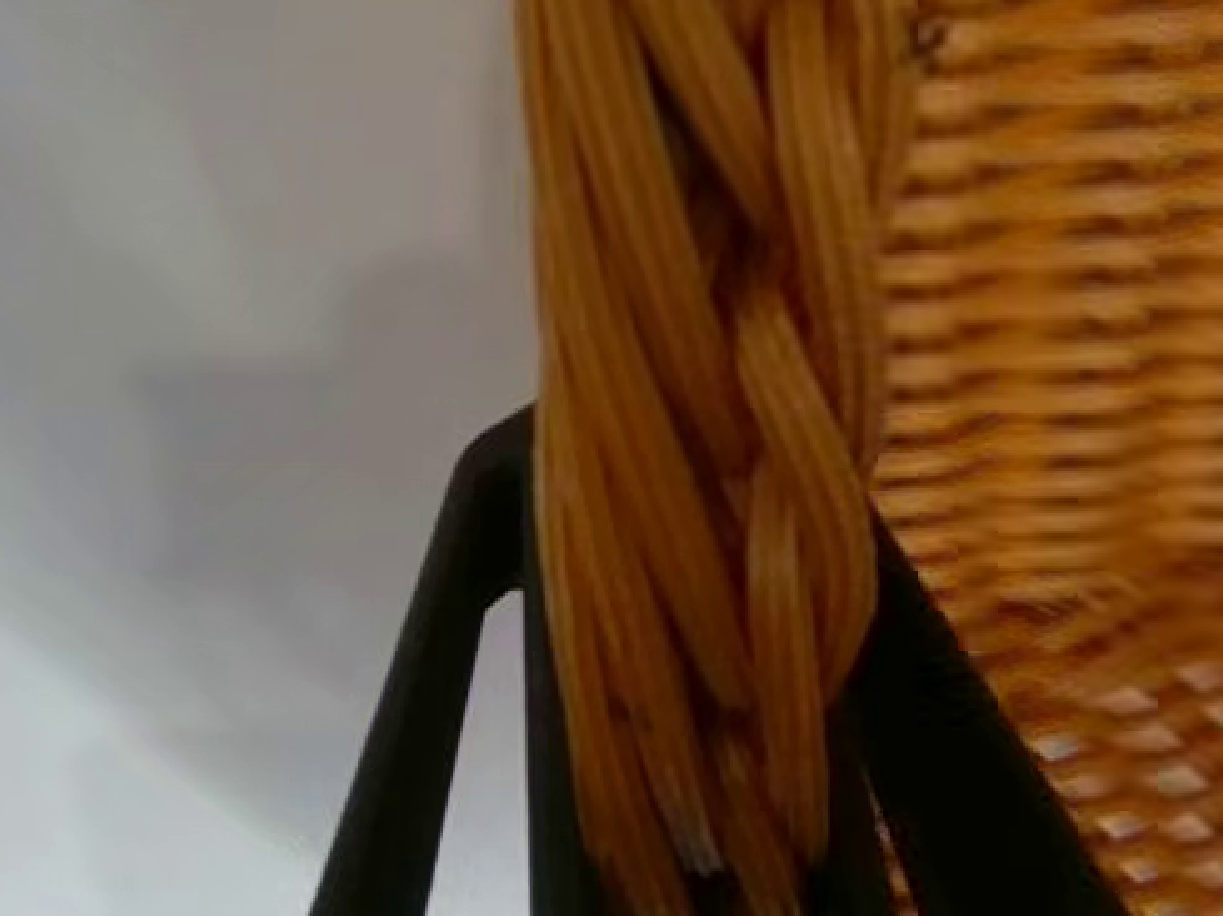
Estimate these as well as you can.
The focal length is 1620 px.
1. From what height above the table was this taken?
The lens's height over the table is 148 mm.
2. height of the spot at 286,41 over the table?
Relative to the table, the height of the spot at 286,41 is 0 mm.
